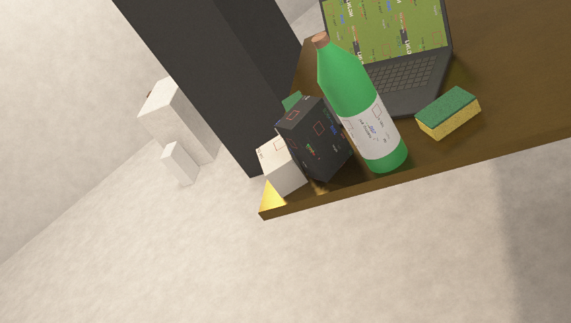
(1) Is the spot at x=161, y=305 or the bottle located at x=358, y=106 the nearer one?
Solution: The bottle located at x=358, y=106.
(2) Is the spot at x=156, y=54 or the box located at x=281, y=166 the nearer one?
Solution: The box located at x=281, y=166.
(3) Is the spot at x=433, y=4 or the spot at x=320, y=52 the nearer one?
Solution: The spot at x=320, y=52.
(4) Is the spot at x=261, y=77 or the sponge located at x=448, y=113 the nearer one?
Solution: The sponge located at x=448, y=113.
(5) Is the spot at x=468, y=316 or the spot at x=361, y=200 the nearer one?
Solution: The spot at x=468, y=316.
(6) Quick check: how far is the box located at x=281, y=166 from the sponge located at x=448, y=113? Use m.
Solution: ~0.36 metres.
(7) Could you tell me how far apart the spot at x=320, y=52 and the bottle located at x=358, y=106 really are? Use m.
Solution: ~0.12 metres.
